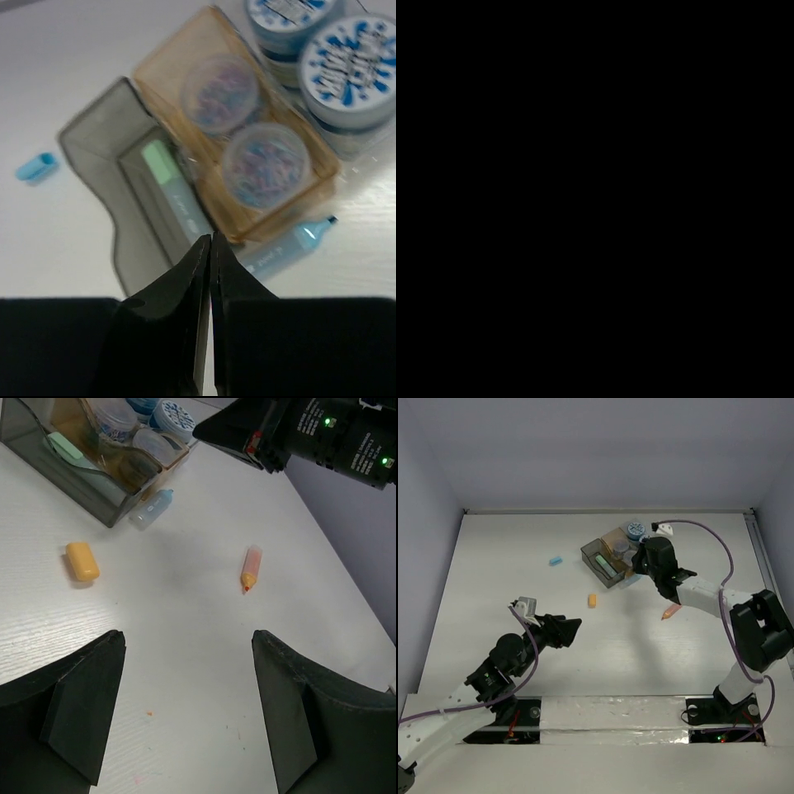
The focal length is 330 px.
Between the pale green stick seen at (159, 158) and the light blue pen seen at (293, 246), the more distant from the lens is the pale green stick.
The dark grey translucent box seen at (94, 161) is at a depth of 11.8in.
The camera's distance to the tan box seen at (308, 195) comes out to 7.4in.
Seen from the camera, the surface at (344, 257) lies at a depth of 9.0in.
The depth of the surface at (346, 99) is 7.0in.
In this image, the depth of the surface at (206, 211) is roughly 10.5in.
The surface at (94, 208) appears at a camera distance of 13.1in.
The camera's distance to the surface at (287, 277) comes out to 9.5in.
